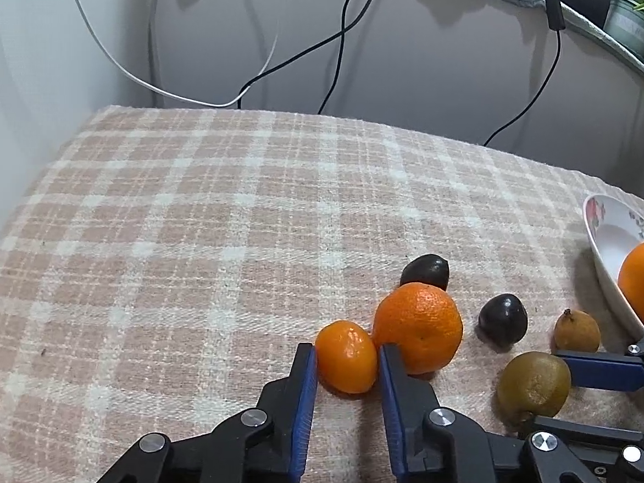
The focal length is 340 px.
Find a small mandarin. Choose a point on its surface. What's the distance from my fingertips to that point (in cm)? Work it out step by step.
Where the fingertips would meet: pixel (347, 354), depth ≈ 13.1 cm
Small mandarin: pixel (345, 355), depth ≈ 11.7 cm
Forward = object depth - fingertip depth = 11.7 - 13.1 = -1.4 cm
Right of the fingertips ≈ 0.0 cm
Down from the fingertips ≈ -0.3 cm
Total distance = √(forward² + right² + down²) = √((-1.4)² + 0.0² + (-0.3)²) = 1.4 cm
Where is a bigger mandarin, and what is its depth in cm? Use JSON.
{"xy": [418, 327], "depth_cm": 11.9}
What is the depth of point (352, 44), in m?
0.348
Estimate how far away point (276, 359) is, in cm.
12.9
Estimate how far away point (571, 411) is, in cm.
13.4
